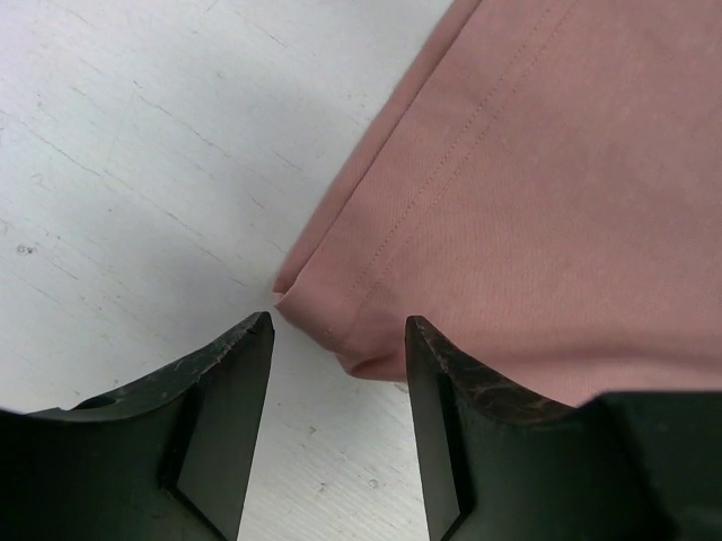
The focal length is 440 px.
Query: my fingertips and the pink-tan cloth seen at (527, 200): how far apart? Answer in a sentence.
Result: The gap from the gripper tips to the pink-tan cloth seen at (527, 200) is around 81 millimeters.
